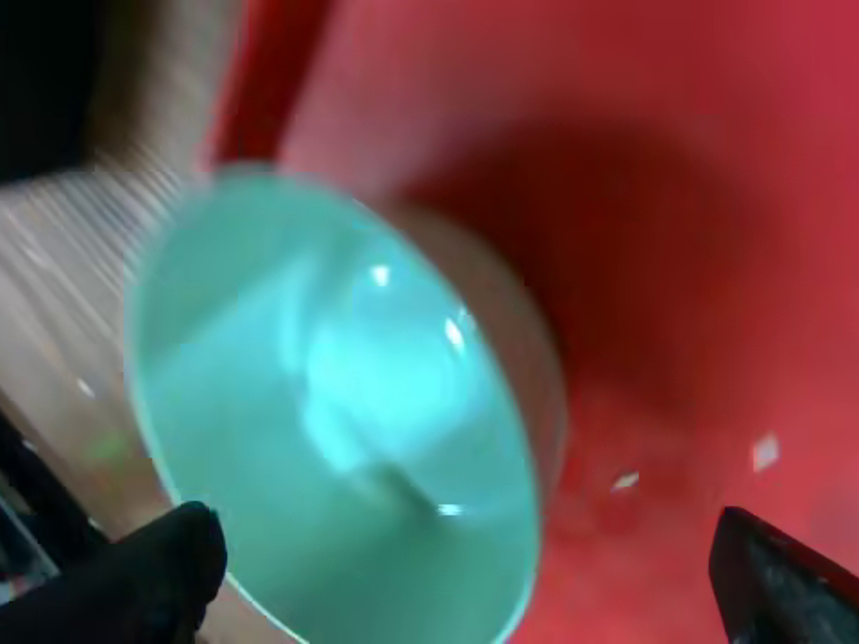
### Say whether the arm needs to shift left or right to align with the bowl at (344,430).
left

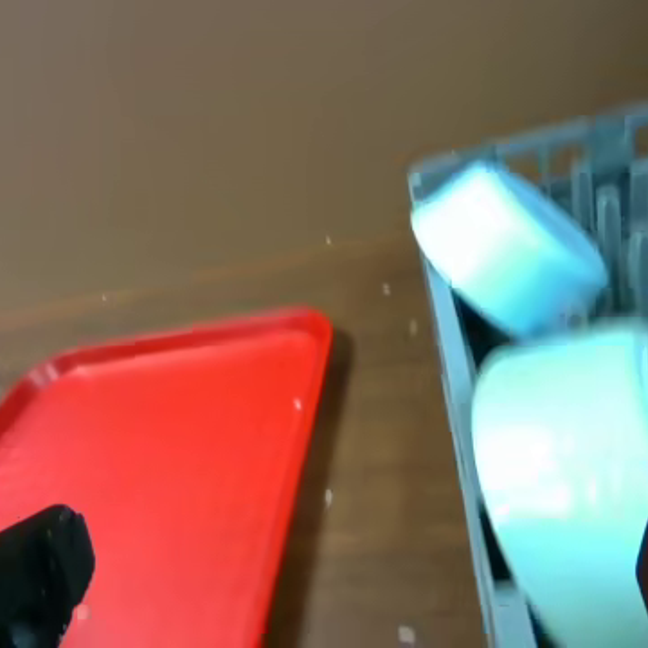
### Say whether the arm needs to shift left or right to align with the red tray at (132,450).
left

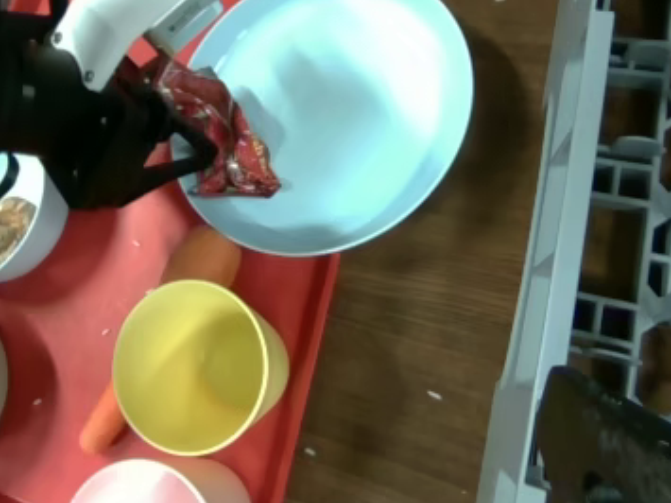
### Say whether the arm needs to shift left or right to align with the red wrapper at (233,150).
left

